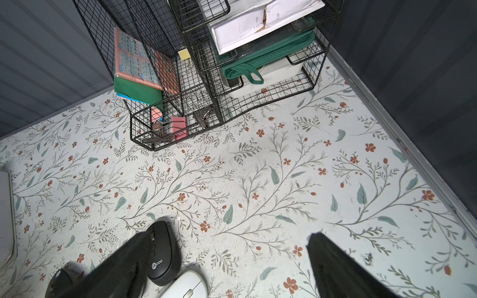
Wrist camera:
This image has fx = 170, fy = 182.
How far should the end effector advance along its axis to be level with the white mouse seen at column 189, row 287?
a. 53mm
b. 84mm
b
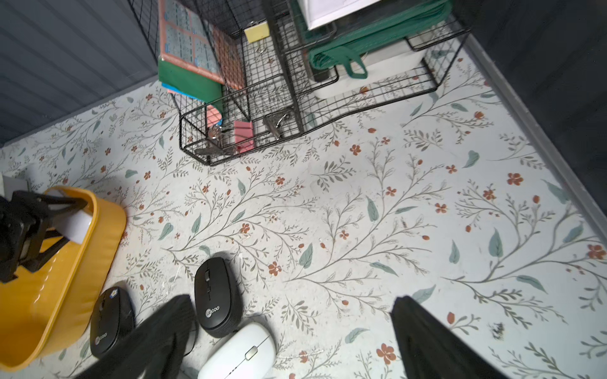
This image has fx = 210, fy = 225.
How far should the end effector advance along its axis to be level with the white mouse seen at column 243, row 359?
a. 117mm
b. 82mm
b
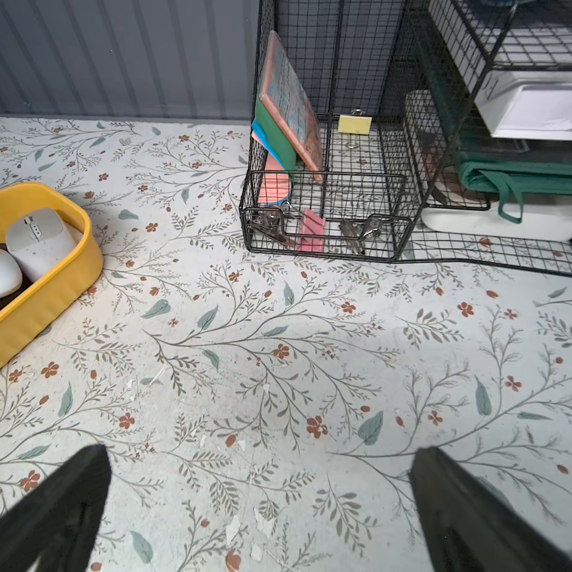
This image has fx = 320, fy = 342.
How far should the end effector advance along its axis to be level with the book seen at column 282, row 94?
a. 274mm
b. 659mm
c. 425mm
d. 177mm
c
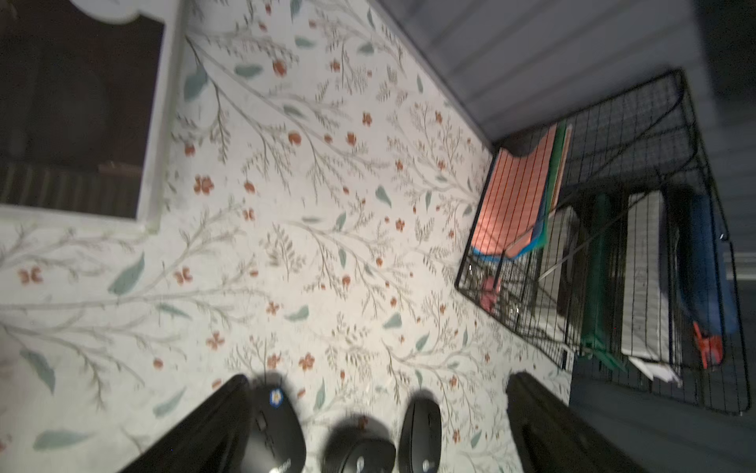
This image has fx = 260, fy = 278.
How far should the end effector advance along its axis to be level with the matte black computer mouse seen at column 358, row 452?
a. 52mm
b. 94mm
b
